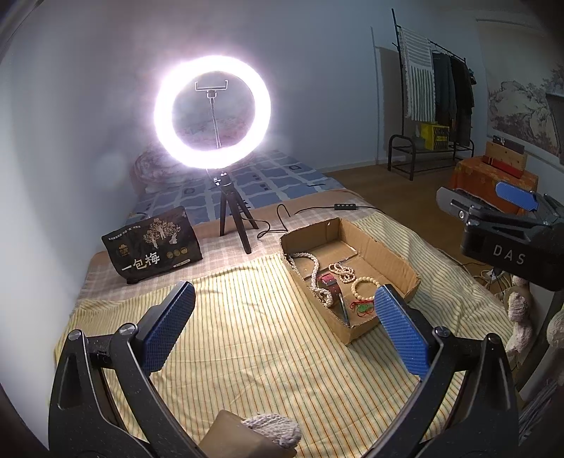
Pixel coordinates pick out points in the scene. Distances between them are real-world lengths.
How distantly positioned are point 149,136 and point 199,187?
70.8 cm

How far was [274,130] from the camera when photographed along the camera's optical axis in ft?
5.607

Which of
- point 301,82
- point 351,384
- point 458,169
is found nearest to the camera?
point 351,384

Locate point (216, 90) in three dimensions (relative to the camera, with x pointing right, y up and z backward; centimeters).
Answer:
(-14.0, 27.9, -38.2)

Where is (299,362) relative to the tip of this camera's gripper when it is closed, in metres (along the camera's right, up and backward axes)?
(0.025, -0.177, -0.148)

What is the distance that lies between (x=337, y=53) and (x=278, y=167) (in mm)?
1367

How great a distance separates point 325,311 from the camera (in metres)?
0.309

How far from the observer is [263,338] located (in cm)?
32.2

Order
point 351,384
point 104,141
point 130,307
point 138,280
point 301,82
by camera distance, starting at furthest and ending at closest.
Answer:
point 301,82 → point 104,141 → point 138,280 → point 130,307 → point 351,384

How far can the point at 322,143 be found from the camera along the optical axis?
189.6cm

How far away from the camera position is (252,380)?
0.841 feet

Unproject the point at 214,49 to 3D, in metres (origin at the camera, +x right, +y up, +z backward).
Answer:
(-0.523, 1.324, -1.214)

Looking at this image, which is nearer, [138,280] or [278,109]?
[138,280]

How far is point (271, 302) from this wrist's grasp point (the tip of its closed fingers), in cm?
28.7

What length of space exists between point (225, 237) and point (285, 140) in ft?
4.600

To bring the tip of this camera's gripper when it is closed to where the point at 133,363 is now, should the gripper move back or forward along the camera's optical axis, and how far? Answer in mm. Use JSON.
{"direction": "back", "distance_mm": 84}

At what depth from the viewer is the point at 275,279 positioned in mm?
441

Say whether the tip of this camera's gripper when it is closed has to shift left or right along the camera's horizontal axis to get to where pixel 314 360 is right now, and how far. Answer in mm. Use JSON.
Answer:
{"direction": "right", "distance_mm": 48}

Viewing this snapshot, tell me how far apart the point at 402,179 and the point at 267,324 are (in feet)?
6.131

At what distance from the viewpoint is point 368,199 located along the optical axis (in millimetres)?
1474

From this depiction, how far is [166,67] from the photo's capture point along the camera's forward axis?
1.135 m

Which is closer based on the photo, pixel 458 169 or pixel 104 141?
pixel 104 141

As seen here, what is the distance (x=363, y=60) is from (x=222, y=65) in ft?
6.508

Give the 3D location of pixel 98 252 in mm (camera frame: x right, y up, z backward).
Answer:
(-653, -107, -561)

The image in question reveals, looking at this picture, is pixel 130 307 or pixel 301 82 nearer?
pixel 130 307

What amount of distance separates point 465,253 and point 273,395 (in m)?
0.293

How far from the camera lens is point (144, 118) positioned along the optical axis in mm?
1229
